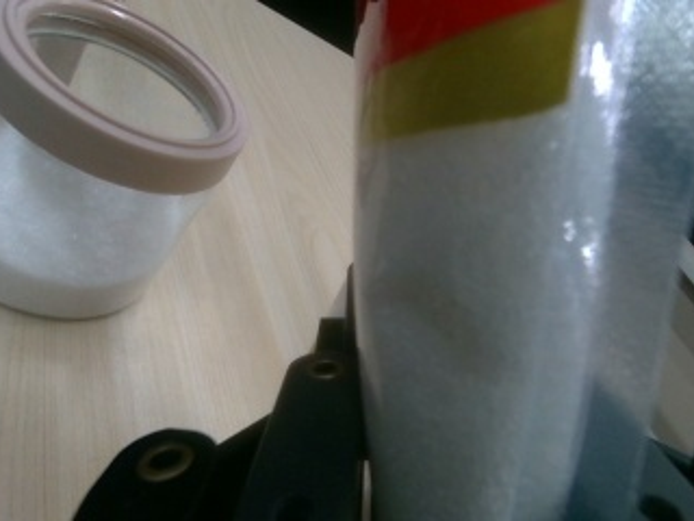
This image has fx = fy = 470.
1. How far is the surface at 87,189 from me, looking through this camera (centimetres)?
14.2 cm.
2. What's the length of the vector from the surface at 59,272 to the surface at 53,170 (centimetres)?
4.4 cm.
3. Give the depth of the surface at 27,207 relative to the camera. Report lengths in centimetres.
14.8 cm.
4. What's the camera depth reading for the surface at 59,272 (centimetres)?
16.6 cm.
